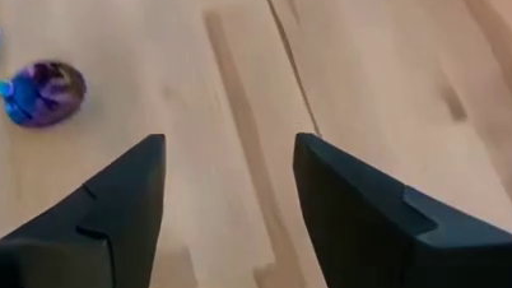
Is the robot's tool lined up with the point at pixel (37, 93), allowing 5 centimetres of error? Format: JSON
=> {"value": false}
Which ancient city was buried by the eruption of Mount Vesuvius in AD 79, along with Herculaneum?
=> Pompeii
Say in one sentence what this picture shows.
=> Two dark gripper fingers point over a light wooden surface, with a small, shiny purple and blue object off to the left.
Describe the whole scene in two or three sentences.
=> The view looks onto a pale wooden surface with darker streaks and a thin dark line running diagonally across it. Two dark gripper fingers come in from the bottom corners with nothing held between them. A small, rounded, glossy object in purple and blue sits near the left edge.
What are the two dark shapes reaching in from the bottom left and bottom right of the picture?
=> Gripper fingers
